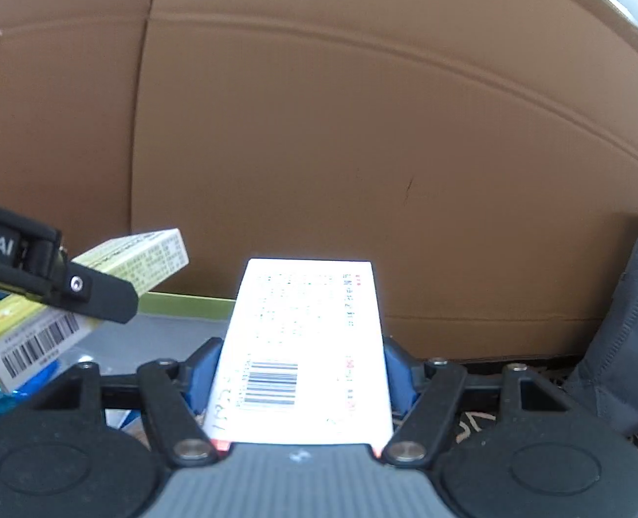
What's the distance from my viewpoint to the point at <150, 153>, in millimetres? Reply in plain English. Relative to the camera, the point at <150, 153> sits at a depth of 239 millimetres.
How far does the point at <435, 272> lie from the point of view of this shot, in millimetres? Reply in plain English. The point at <435, 272> has a depth from the camera of 310 millimetres.
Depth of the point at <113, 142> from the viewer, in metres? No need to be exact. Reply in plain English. Measured from the camera, the point at <113, 142> is 0.24 metres away.
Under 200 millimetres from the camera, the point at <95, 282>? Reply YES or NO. YES
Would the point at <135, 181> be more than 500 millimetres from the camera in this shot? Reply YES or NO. NO
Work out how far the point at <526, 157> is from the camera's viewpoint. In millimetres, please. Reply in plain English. In camera coordinates, the point at <526, 157> has a depth of 280 millimetres.
